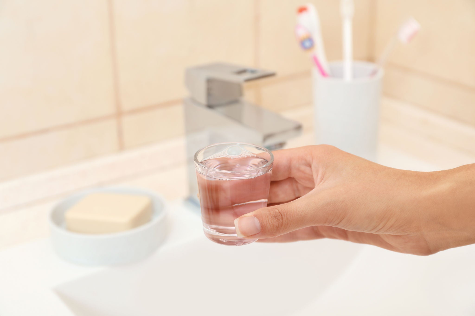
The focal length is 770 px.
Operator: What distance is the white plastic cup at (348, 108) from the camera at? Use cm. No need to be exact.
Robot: 80 centimeters
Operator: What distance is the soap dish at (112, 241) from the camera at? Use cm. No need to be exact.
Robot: 69 centimeters
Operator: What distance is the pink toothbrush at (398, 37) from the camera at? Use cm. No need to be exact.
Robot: 83 centimeters
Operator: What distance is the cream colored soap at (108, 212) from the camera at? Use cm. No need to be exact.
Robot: 71 centimeters
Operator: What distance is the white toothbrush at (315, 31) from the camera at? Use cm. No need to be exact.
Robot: 79 centimeters
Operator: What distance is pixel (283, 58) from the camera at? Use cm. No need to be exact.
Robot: 91 centimeters
